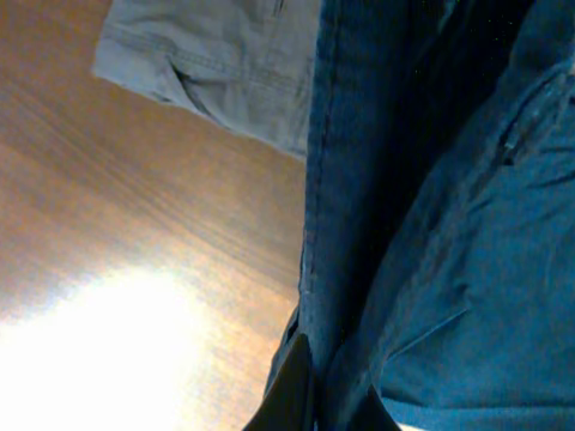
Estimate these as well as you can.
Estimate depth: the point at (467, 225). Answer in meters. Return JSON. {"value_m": 0.307}
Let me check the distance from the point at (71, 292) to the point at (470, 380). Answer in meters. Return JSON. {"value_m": 0.406}
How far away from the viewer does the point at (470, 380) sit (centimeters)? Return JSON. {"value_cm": 31.1}
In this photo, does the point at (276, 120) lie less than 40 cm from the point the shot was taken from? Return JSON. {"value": true}
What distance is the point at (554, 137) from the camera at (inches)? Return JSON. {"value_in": 11.3}
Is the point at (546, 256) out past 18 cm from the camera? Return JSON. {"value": true}
